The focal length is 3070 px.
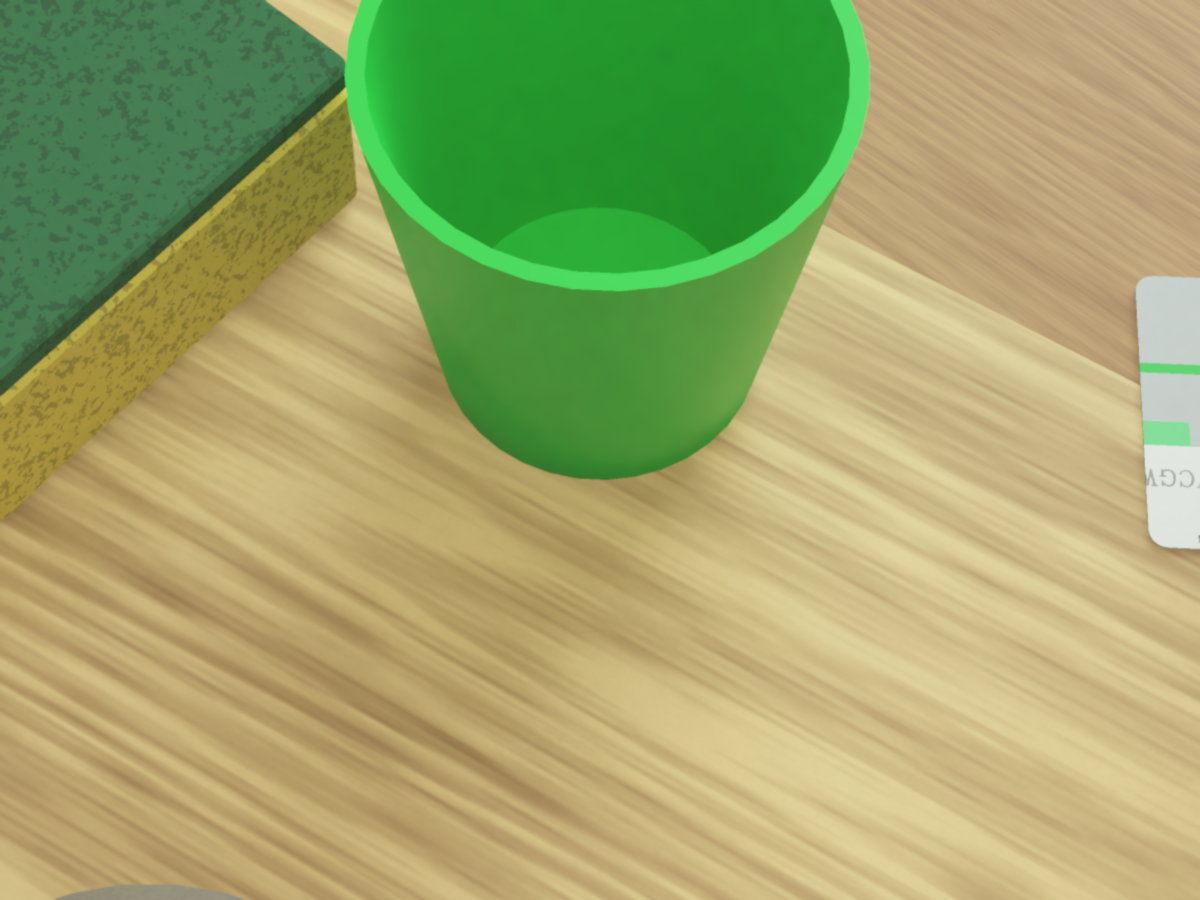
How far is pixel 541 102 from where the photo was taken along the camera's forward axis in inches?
20.49

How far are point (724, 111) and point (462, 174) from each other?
0.149 feet

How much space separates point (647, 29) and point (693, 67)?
0.010 metres

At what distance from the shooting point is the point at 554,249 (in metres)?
0.539

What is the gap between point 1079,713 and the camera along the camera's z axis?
50.2 cm

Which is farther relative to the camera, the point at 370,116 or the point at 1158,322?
the point at 1158,322

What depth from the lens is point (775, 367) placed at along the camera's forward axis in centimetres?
53.3

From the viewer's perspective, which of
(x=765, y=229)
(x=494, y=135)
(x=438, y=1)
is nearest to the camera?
(x=765, y=229)

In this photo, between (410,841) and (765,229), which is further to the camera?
(410,841)

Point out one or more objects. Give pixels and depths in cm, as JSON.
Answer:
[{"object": "cup", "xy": [605, 190], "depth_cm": 54.0}]

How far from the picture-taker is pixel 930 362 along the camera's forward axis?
534 mm

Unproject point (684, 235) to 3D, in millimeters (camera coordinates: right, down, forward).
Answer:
(15, -38, 541)

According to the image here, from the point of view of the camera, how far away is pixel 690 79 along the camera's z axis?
514mm

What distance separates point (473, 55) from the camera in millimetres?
503

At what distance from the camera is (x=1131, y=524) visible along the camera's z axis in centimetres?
51.9

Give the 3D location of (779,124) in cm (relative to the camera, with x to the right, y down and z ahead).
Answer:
(2.9, -5.3, 50.1)

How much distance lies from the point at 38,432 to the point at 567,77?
0.106m

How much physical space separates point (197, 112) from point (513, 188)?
5.8cm
